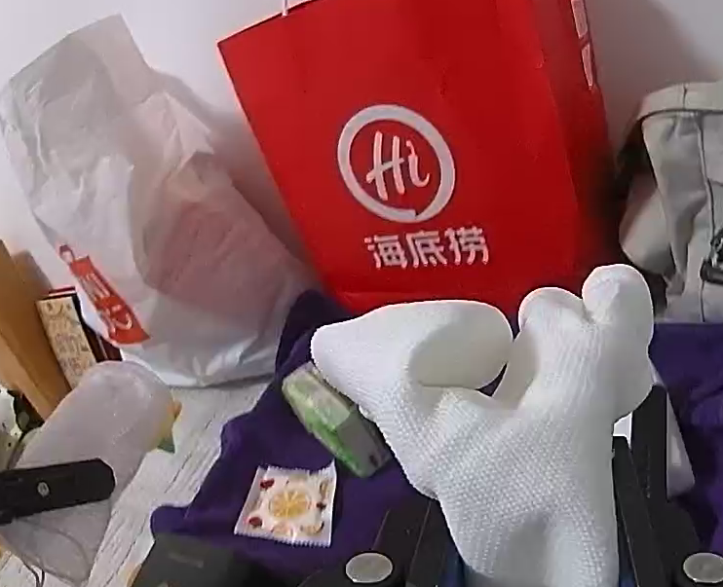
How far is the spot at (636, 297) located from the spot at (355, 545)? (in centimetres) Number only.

27.5

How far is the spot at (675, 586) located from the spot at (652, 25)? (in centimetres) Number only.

41.3

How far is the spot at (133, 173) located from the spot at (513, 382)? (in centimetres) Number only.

38.9

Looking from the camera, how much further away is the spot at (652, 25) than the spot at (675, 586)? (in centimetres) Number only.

29.8

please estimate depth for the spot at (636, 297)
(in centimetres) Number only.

11.6

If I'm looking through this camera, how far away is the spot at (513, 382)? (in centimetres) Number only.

10.6

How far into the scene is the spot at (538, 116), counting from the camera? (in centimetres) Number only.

32.6

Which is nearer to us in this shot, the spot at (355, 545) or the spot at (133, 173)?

spot at (355, 545)

